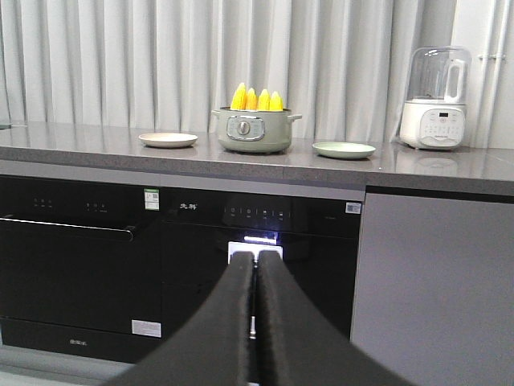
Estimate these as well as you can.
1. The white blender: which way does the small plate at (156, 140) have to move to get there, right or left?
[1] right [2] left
[1]
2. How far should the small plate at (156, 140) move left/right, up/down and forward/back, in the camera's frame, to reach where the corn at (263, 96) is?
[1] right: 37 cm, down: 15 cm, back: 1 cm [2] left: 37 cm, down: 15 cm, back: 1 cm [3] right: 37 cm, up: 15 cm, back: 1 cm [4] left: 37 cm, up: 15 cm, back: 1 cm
[3]
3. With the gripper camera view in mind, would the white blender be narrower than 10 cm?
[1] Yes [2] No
[2]
